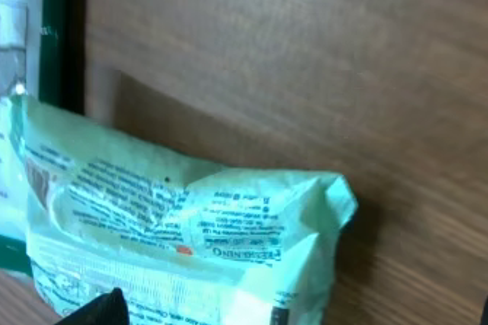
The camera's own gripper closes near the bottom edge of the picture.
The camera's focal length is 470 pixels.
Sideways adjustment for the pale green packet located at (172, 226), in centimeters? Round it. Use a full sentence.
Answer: To be in line with the pale green packet located at (172, 226), the fingertips should slide 4 cm to the left.
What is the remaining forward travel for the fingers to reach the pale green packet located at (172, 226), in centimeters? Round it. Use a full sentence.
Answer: The remaining forward travel before the fingers are even with the pale green packet located at (172, 226) is 4 cm.
